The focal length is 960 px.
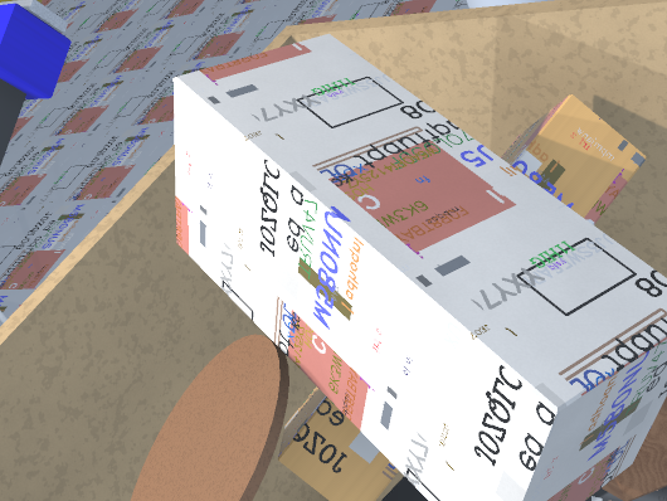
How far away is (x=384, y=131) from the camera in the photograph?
1.059 feet

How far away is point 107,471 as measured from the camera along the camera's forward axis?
0.419m

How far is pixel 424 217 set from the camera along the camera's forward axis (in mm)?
290

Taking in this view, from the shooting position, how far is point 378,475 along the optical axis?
1.126ft

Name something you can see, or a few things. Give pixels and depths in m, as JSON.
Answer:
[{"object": "coaster", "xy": [205, 467], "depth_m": 0.339}, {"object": "box", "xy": [425, 286], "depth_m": 0.266}]

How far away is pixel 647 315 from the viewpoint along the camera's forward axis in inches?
10.47
